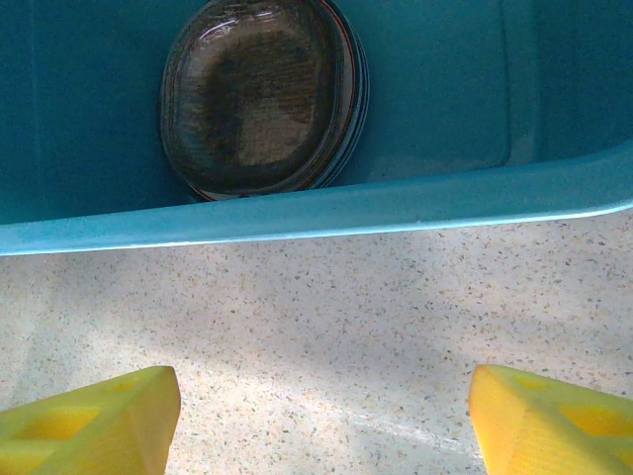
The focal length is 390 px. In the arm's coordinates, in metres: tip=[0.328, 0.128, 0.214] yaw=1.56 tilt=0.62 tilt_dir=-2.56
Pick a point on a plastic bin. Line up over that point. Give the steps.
Plastic bin: pixel (499, 121)
Spot straight below the gripper: (425, 299)
Offset right in the image ≈ 0.052 m
Offset up in the image ≈ 0.121 m
Image right, in the arm's axes = (cos(yaw), sin(yaw)) = (cos(1.56), sin(1.56)) = (0.011, 1.000)
Image up, in the arm's axes = (-sin(yaw), cos(yaw)) = (-1.000, 0.011)
Move = offset right × image right + offset up × image up = 0.052 × (0.011, 1.000) + 0.121 × (-1.000, 0.011) = (-0.120, 0.053) m
Goal = tip + move = (0.328, 0.128) + (-0.120, 0.053) = (0.208, 0.181) m
Length of the move = √((-0.120)² + 0.053²) = 0.131 m
Lined up already (within 0.02 m)? 0.131 ≥ 0.02, so no
